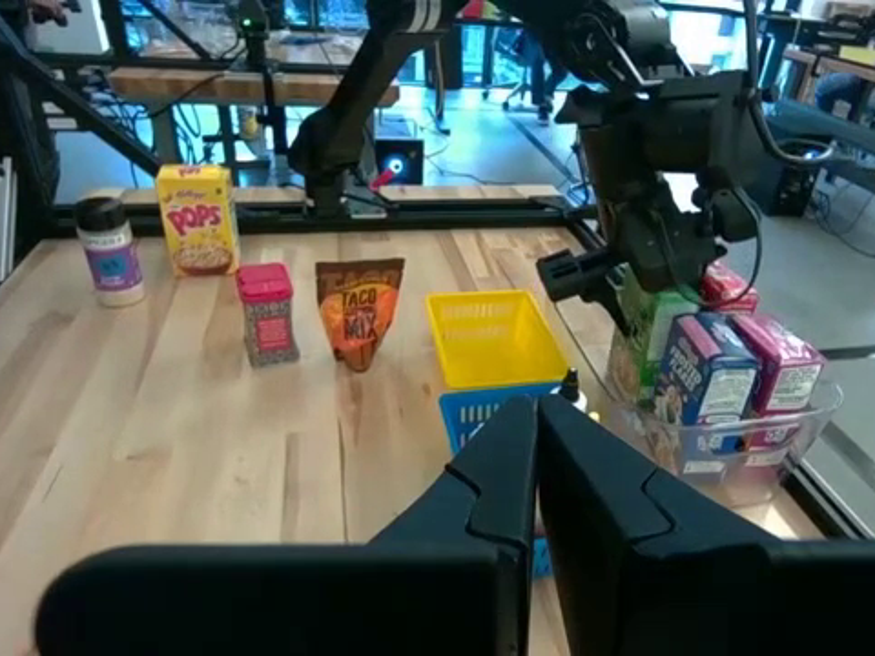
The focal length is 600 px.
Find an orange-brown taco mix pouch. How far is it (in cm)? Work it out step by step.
Position in the image: (358, 285)
Edge pixels: (322, 318), (394, 314)
Apparent size = √((394 − 322)² + (318 − 314)²) = 72 px
Physical size ≈ 6.8 cm
Distance from the camera = focal length × physical size ÷ apparent size = 600 × 6.8 ÷ 72 = 56.7 cm
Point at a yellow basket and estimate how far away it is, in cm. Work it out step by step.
Position in the image: (496, 343)
Edge pixels: (435, 342), (550, 333)
Apparent size = √((550 − 435)² + (342 − 333)²) = 115 px
Physical size ≈ 11.7 cm
Distance from the camera = focal length × physical size ÷ apparent size = 600 × 11.7 ÷ 115 = 61.0 cm
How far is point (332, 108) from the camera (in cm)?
73.3
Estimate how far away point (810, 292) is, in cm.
261.2
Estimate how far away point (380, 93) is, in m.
0.686
